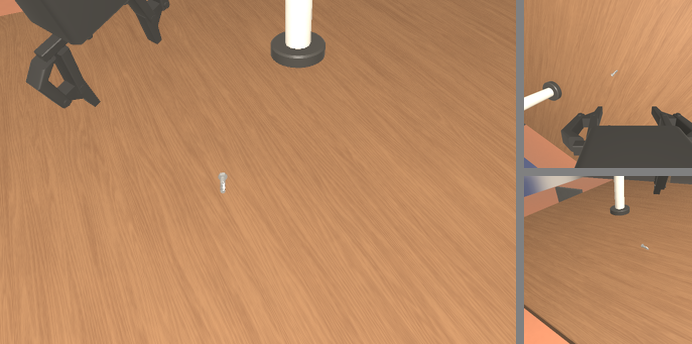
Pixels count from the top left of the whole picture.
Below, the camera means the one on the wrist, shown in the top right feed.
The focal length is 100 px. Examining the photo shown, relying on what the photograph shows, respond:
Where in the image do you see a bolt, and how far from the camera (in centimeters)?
(614, 73), 34.2 centimeters

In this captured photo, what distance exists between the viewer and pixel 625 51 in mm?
312

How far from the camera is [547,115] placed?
586mm

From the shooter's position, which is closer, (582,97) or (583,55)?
(583,55)

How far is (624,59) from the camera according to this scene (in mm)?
320

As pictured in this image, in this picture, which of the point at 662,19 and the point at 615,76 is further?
the point at 615,76

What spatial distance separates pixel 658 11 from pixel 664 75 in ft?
0.549

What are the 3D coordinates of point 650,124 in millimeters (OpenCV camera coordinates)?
(154, 146, 359)

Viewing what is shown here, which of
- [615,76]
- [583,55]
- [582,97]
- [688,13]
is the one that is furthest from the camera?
[582,97]

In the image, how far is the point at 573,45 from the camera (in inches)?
14.85

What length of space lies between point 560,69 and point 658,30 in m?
0.380

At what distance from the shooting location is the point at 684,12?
0.226 m

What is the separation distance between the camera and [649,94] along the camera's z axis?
1.065ft

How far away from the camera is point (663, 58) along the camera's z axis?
276 mm

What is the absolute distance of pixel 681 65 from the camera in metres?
0.263

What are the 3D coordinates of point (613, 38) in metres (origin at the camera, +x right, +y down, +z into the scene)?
(0.018, -0.140, 0.313)

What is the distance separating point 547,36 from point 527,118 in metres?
0.544

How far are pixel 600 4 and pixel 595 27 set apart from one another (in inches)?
2.39
